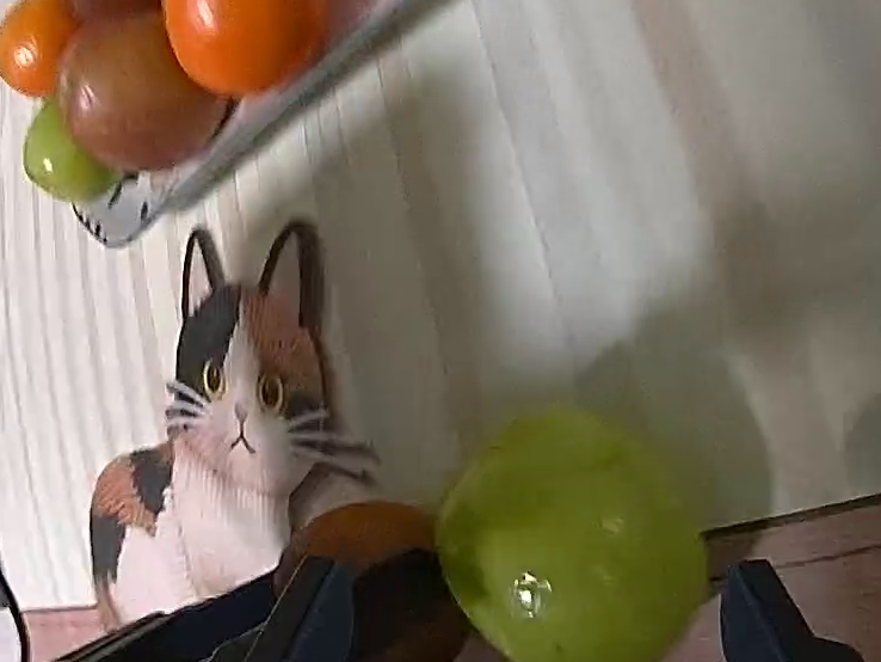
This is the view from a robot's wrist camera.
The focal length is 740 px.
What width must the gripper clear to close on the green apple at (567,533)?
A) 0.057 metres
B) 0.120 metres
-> A)
